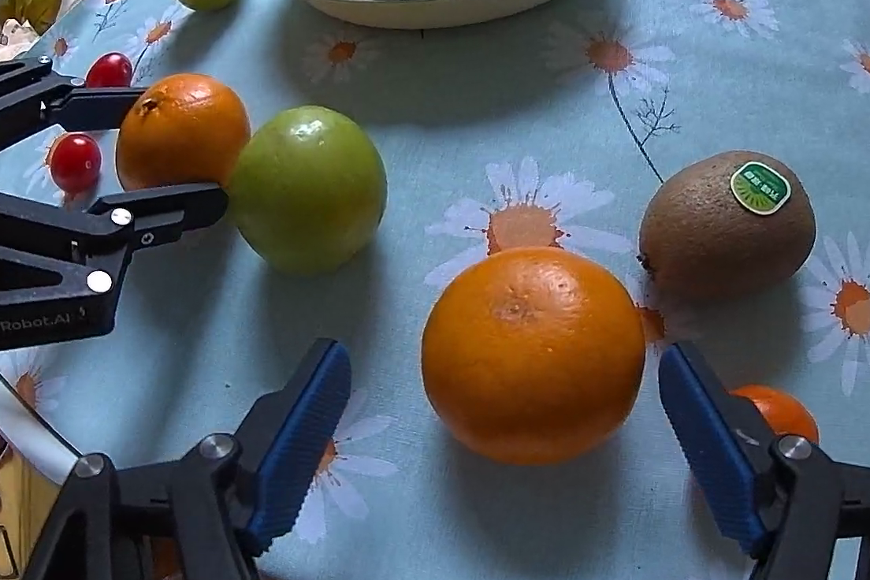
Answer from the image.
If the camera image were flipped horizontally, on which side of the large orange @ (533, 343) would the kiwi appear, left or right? Left.
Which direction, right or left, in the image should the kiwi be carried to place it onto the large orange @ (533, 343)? Left.
